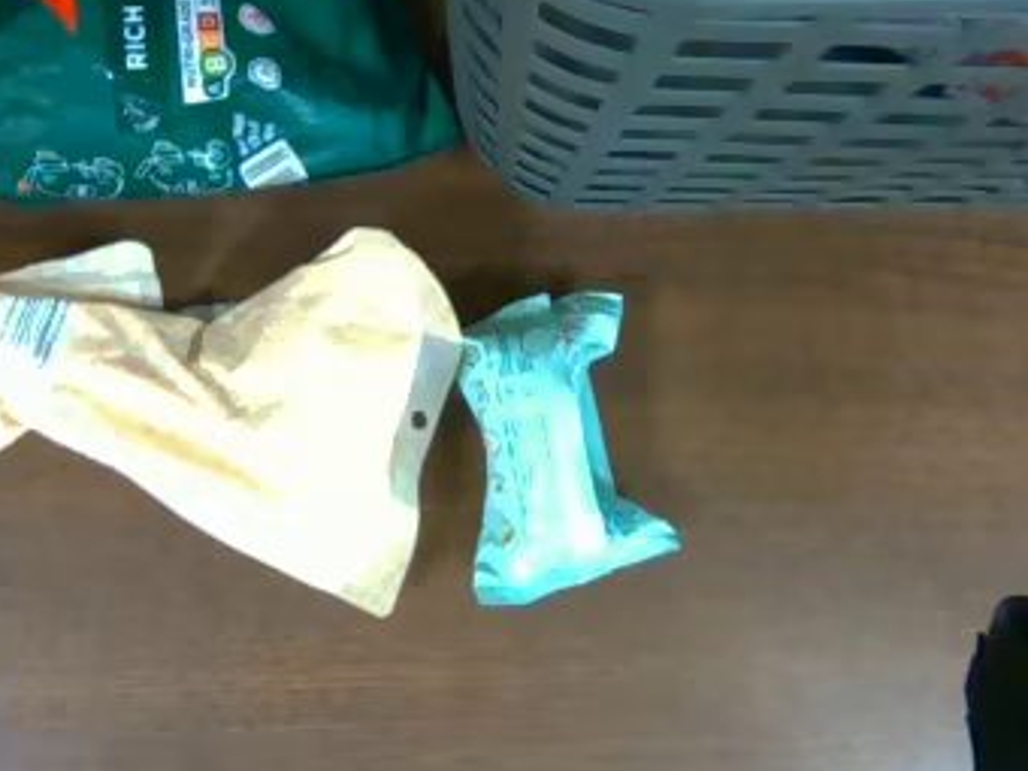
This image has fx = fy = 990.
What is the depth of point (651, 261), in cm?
44.4
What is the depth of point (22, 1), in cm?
35.7
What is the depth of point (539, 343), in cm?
38.5
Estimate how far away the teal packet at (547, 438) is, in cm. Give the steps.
Physical size ≈ 11.5 cm
Opposite edges: (517, 302), (581, 585)
Size in the image = √((581 − 517)² + (585 − 302)²) = 290 px
Distance from the camera = focal length × physical size / size in the image = 990 × 11.5 / 290 = 39.3 cm
